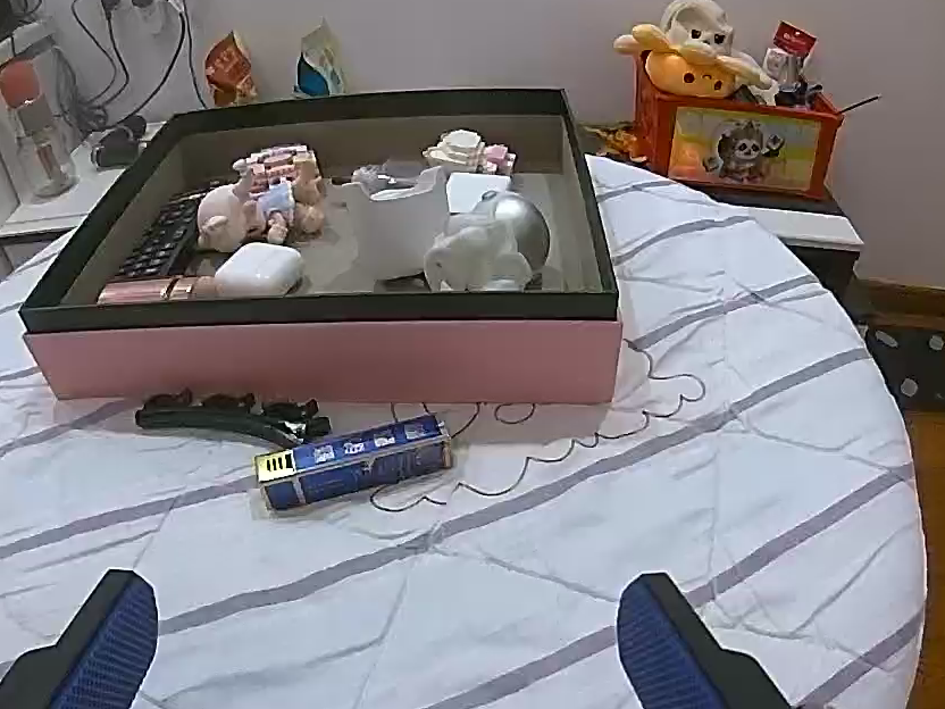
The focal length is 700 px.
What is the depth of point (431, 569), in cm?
25.4
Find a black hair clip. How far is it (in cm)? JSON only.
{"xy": [233, 415], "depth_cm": 31.2}
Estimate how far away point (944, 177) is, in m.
1.088
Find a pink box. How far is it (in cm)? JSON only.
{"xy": [324, 360], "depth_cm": 30.5}
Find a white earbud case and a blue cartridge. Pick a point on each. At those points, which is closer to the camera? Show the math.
White earbud case: at (258, 273), depth ≈ 36.3 cm
Blue cartridge: at (358, 463), depth ≈ 27.8 cm
Comparison: 27.8 < 36.3
Closer: blue cartridge
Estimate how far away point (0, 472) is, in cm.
31.0
